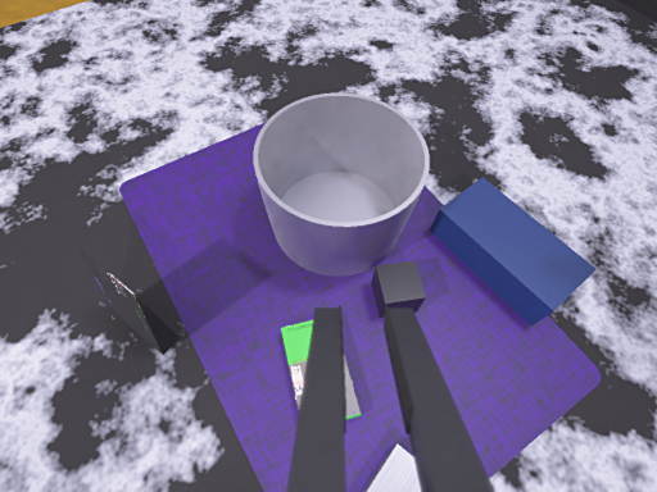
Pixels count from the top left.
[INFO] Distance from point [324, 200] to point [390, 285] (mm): 120
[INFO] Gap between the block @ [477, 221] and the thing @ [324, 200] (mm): 25
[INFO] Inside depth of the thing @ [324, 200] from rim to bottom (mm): 90
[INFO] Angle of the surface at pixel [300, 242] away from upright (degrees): 4
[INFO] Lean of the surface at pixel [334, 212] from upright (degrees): 90
